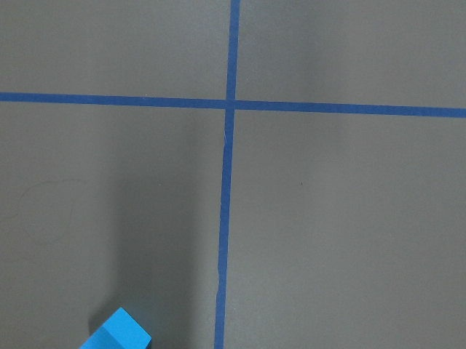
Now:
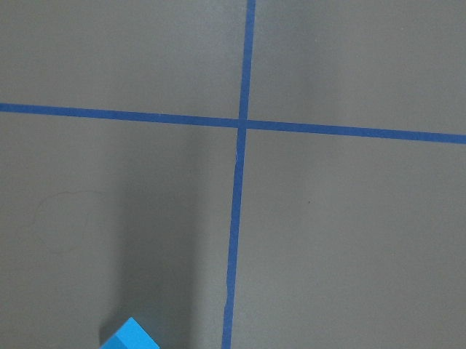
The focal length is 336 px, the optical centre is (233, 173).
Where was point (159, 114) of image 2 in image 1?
[144, 97]
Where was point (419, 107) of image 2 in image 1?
[416, 82]
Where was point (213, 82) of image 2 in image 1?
[199, 62]
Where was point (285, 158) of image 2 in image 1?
[275, 139]
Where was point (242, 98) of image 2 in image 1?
[229, 78]
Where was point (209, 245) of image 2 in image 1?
[199, 231]
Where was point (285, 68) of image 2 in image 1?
[274, 45]
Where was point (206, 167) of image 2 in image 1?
[194, 151]
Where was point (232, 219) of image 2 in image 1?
[222, 204]
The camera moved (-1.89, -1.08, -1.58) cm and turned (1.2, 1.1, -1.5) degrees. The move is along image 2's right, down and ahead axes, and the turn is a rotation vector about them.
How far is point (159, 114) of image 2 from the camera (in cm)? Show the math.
In image 1: (144, 97)
Lens distortion: small
Corrected for the turn = (144, 97) rotated by (-1.2, -1.1, 1.5) degrees = (139, 102)
Disparity in x = 139 − 159 = -20 px
Pixels from centre = 139 − 233 = -94 px
Depth = (focal length × move right − pixels from centre × move ahead) / disparity = (336 × (-1.89) − (-94) × (-1.58)) / (-20) = (-635.04 − 148.52) / (-20) = -783.56 / (-20) = 39.2 cm
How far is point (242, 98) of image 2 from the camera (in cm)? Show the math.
In image 1: (229, 78)
Lens distortion: small
Corrected for the turn = (229, 78) rotated by (-1.2, -1.1, 1.5) degrees = (225, 85)
Disparity in x = 225 − 242 = -17 px
Pixels from centre = 225 − 233 = -8 px
Depth = (focal length × move right − pixels from centre × move ahead) / disparity = (336 × (-1.89) − (-8) × (-1.58)) / (-17) = (-635.04 − 12.64) / (-17) = -647.68 / (-17) = 38.1 cm
